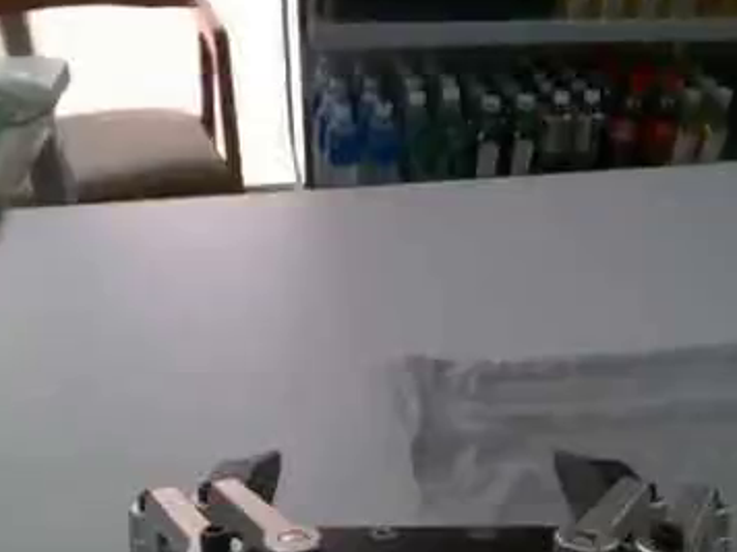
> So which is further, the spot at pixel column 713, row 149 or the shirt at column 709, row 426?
The spot at pixel column 713, row 149.
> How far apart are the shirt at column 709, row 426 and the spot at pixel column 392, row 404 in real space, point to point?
0.165 m.
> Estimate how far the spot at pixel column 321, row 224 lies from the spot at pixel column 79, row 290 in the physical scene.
0.174 m.
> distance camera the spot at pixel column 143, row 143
1.322 m.
